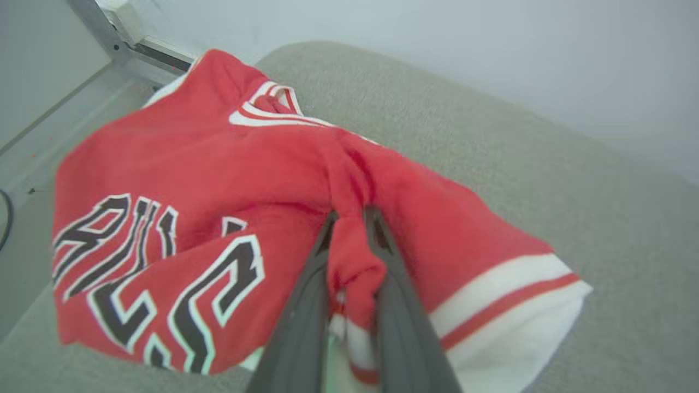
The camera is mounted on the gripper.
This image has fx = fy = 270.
What depth does the camera see the point at x=591, y=55 at? I need it in centimeters. Tell me briefly. From the lens, the point at x=591, y=55 is about 30.7 cm away.
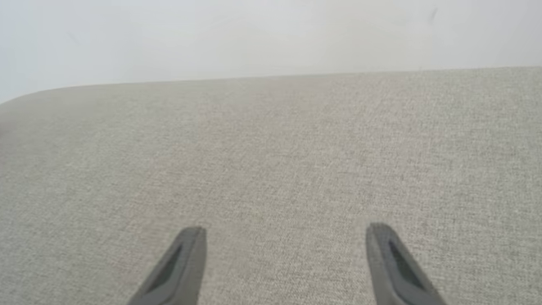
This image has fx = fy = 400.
What depth does the camera see the point at x=167, y=50 at? I need it in centimeters. Tell me briefly. From the lens, the point at x=167, y=50 is about 67.8 cm away.
